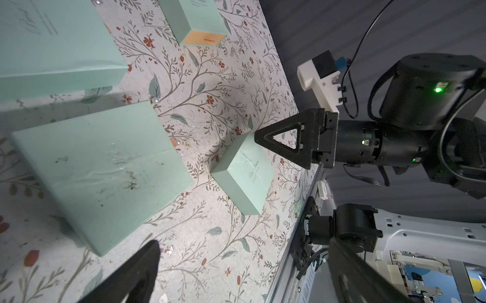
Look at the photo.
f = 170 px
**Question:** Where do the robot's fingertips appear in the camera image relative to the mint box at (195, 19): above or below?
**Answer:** below

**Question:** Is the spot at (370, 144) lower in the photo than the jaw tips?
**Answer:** no

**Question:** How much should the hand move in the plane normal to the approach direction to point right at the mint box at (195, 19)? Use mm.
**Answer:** left: 68 mm; up: 137 mm

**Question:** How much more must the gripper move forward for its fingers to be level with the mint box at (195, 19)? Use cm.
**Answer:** 23.9 cm

